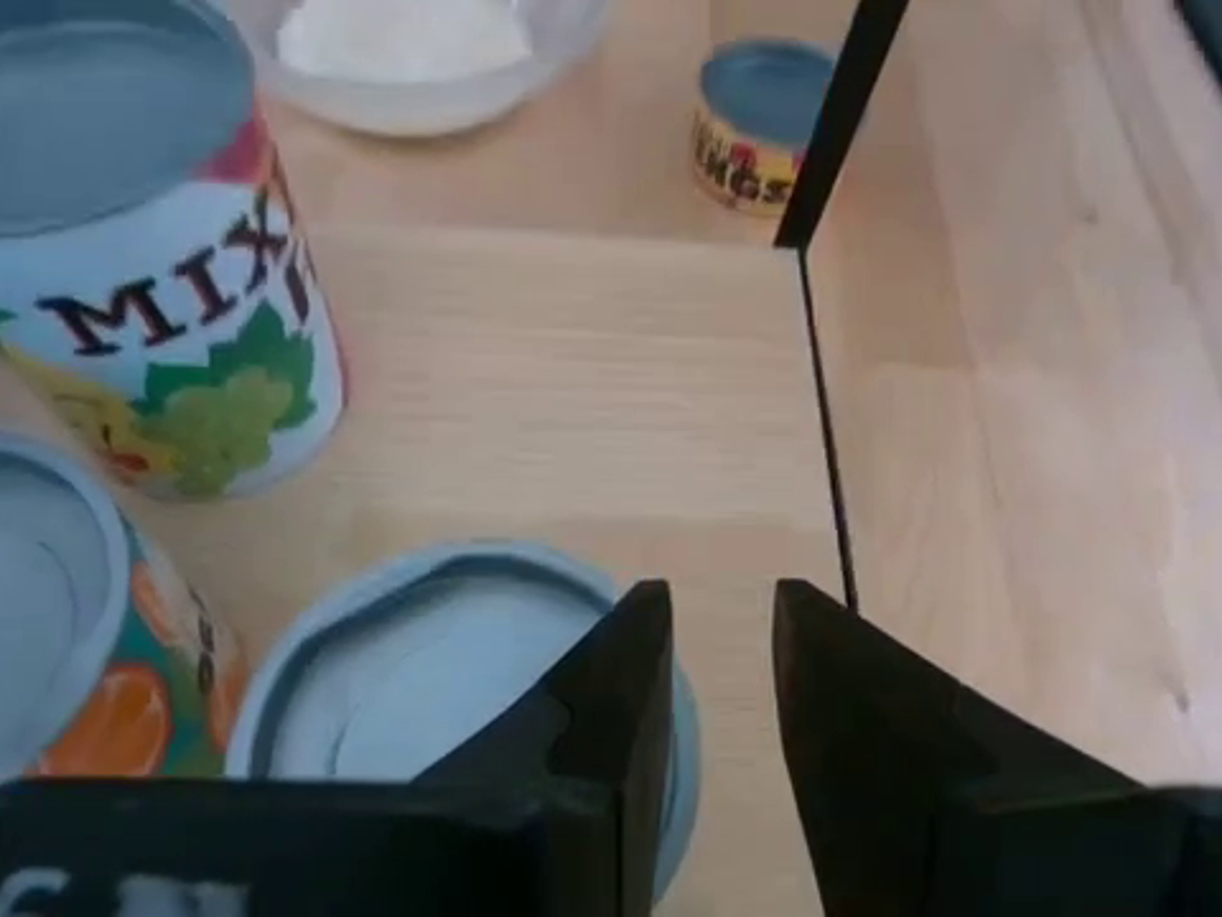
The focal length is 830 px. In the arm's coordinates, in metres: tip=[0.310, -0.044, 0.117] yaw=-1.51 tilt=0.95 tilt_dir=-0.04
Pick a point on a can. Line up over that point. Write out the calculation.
Can: pixel (49, 151)
Spot straight below the gripper: (619, 807)
Error right in the picture ~ -0.109 m
Error up in the picture ~ 0.073 m
Picture right, in the arm's axes = (cos(yaw), sin(yaw)) = (cos(-1.51), sin(-1.51)) = (0.061, -0.998)
Picture up, in the arm's axes = (-sin(yaw), cos(yaw)) = (0.998, 0.061)
Move = error right * picture right + error up * picture up = -0.109 * (0.061, -0.998) + 0.073 * (0.998, 0.061) = (0.066, 0.113) m
New position = tip + move = (0.310, -0.044) + (0.066, 0.113) = (0.376, 0.069) m
Length of the move = sqrt(0.066**2 + 0.113**2) = 0.131 m
Already lined up (within 0.02 m)? 0.131 >= 0.02, so no
